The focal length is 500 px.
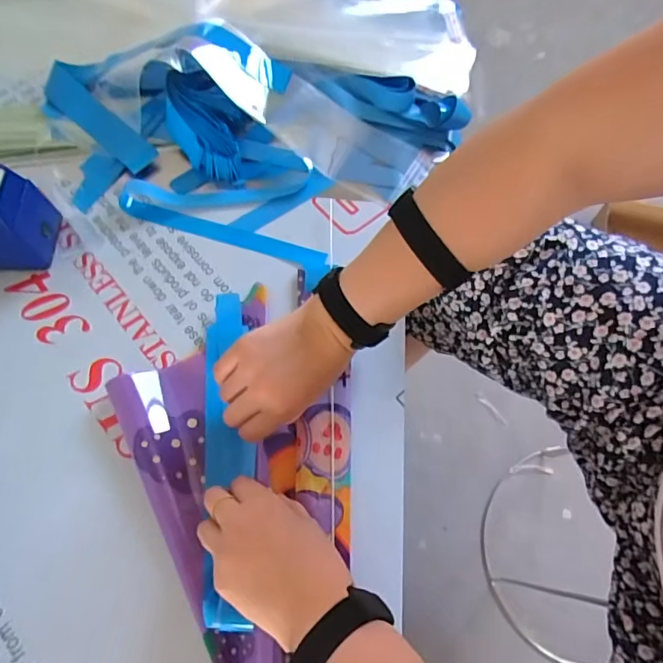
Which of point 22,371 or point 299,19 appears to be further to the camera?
point 299,19

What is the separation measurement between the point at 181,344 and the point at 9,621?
0.266 m

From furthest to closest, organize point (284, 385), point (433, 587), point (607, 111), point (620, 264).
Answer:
point (433, 587), point (620, 264), point (284, 385), point (607, 111)

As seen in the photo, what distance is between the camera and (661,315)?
41.3 cm

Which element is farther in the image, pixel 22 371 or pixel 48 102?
pixel 48 102

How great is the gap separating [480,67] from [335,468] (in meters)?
1.417

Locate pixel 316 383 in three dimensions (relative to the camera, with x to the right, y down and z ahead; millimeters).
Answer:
(-12, 42, 401)

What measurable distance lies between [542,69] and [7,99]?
4.427 feet

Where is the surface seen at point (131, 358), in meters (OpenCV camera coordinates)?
(-0.197, 0.027, 0.498)

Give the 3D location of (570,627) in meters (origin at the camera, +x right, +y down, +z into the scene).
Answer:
(0.386, 0.477, 0.796)

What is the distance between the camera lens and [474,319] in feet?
1.632

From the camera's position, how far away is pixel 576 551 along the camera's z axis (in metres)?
0.841

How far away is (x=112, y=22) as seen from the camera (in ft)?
2.173

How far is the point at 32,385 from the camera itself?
49.9cm

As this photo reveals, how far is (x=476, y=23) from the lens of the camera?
1.335 metres

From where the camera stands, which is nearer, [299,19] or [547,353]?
[547,353]

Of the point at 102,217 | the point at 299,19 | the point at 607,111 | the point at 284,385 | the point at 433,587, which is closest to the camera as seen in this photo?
the point at 607,111

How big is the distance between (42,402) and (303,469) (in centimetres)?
26.7

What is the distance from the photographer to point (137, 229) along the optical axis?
55.9 centimetres

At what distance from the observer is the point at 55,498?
0.462 m

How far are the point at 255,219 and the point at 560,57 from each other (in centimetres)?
132.9

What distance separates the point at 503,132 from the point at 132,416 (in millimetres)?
381

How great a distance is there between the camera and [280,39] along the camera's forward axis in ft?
2.029
